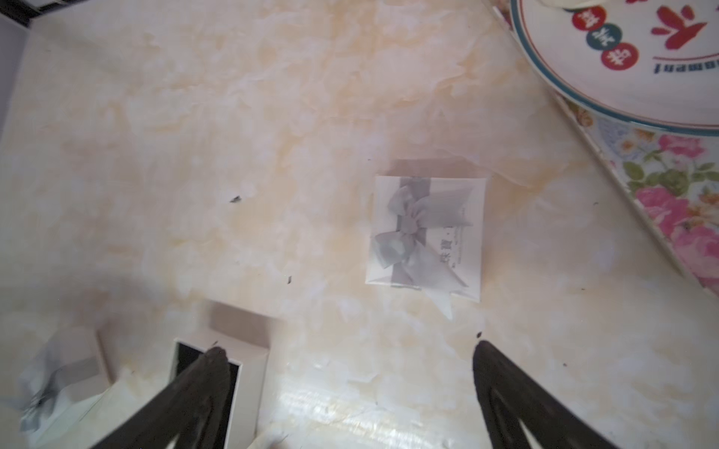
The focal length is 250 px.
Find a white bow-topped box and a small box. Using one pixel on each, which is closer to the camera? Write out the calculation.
White bow-topped box: at (438, 250), depth ≈ 16.8 cm
Small box: at (245, 356), depth ≈ 20.6 cm
Compare the depths: 16.8 < 20.6
Closer to the camera: white bow-topped box
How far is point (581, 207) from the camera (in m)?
0.167
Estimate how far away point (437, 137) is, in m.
0.203
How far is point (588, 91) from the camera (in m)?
0.157
